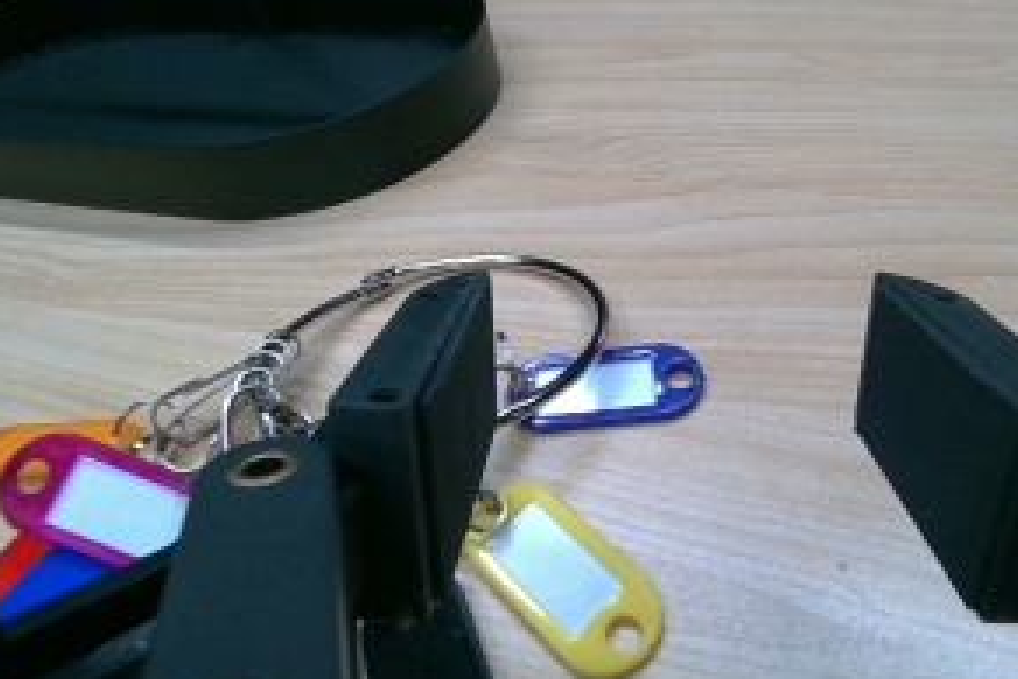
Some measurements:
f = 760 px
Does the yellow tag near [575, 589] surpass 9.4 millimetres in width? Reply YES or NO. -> YES
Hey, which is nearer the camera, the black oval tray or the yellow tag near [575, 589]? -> the yellow tag
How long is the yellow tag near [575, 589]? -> roughly 42 millimetres
